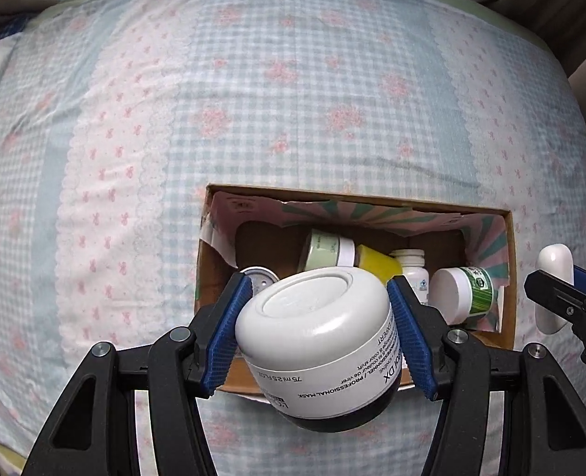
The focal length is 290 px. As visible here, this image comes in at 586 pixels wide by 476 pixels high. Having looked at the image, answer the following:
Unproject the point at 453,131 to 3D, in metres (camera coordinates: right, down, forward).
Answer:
(0.237, -0.154, 0.353)

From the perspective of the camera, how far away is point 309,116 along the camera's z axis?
0.34 metres

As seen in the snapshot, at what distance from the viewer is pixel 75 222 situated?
0.30 m

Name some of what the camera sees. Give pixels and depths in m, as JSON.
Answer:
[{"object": "white jar", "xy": [320, 342], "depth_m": 0.079}, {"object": "cardboard box", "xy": [509, 286], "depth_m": 0.243}, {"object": "pale green jar", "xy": [327, 249], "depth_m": 0.261}, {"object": "small white bottle", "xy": [411, 263], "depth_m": 0.292}, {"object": "white lid", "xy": [462, 293], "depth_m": 0.263}, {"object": "bed", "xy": [274, 100], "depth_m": 0.341}]

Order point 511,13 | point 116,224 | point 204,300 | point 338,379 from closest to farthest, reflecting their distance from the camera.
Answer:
point 338,379, point 204,300, point 116,224, point 511,13

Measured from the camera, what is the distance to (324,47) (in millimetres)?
357

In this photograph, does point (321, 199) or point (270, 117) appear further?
point (270, 117)

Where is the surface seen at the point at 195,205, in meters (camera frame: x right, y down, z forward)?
(-0.114, -0.036, 0.319)

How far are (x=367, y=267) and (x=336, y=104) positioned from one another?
0.23 metres

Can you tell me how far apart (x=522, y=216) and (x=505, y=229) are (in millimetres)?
166

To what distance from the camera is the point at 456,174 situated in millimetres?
344

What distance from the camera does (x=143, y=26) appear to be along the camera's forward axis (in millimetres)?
344

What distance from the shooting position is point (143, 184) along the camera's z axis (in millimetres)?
318

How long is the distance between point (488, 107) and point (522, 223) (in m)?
0.21

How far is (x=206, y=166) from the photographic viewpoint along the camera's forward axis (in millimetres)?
326

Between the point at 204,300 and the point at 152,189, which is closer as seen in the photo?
the point at 204,300

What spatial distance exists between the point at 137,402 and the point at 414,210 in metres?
0.40

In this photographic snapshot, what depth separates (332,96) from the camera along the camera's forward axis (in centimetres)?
34.6
